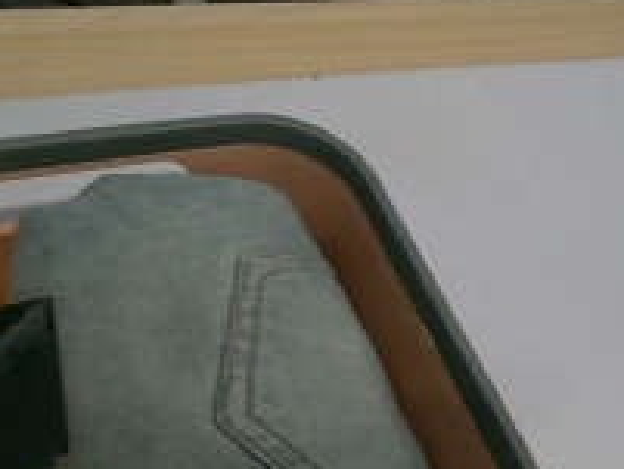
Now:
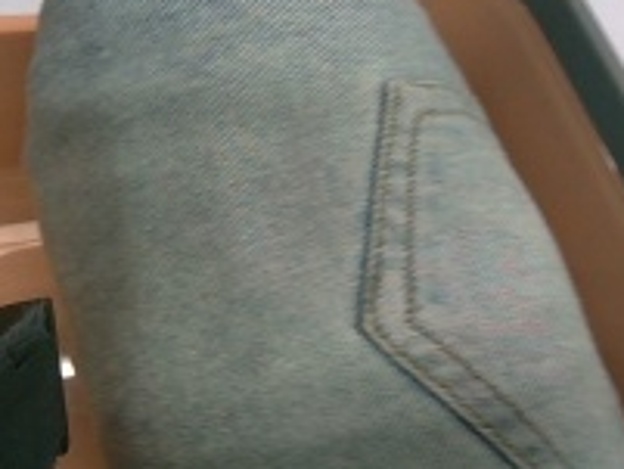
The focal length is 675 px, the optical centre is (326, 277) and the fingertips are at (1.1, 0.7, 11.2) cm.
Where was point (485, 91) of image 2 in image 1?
[331, 247]
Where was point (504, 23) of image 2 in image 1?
[340, 199]
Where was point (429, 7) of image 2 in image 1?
[289, 194]
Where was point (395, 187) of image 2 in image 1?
[244, 327]
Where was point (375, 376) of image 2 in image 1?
[223, 450]
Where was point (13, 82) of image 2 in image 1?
[0, 271]
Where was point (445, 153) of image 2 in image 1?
[283, 300]
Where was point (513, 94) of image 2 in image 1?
[350, 247]
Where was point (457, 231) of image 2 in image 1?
[287, 352]
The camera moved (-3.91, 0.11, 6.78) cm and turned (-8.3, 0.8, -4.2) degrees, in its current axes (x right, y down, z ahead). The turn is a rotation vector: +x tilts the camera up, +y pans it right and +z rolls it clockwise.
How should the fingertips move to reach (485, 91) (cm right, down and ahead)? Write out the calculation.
In image 1: (331, 247)
Lens distortion: small
Corrected for the turn = (331, 247) rotated by (8.3, -0.8, 4.2) degrees = (327, 148)
Parallax in x = 327 − 485 = -158 px
Pixels from centre = 327 − 326 = 1 px
Depth = (focal length × move right − pixels from centre × move ahead) / parallax = (675 × (-3.91) − 1 × 6.78) / (-158) = (-2639.25 − 6.78) / (-158) = -2646.03 / (-158) = 16.7 cm
Right of the camera = (x − centre x) × depth / focal length = (485 − 326) × 16.7 / 675 = 3.9 cm
Down from the camera = (y − centre y) × depth / focal length = (91 − 277) × 16.7 / 675 = -4.6 cm
From the fingertips = (right, down, depth) − fingertips = (3.9, -4.6, 16.7) − (1.1, 0.7, 11.2) = (2.8, -5.3, 5.5) cm
Between the fingers? no
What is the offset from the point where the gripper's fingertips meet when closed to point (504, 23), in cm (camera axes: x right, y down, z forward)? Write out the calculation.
In image 1: (340, 199)
Lens distortion: small
Corrected for the turn = (340, 199) rotated by (8.3, -0.8, 4.2) degrees = (340, 99)
Parallax in x = 340 − 504 = -164 px
Pixels from centre = 340 − 326 = 14 px
Depth = (focal length × move right − pixels from centre × move ahead) / parallax = (675 × (-3.91) − 14 × 6.78) / (-164) = (-2639.25 − 94.92) / (-164) = -2734.17 / (-164) = 16.7 cm
Right of the camera = (x − centre x) × depth / focal length = (504 − 326) × 16.7 / 675 = 4.4 cm
Down from the camera = (y − centre y) × depth / focal length = (23 − 277) × 16.7 / 675 = -6.3 cm
From the fingertips = (right, down, depth) − fingertips = (4.4, -6.3, 16.7) − (1.1, 0.7, 11.2) = (3.3, -7.0, 5.5) cm
Between the fingers? no
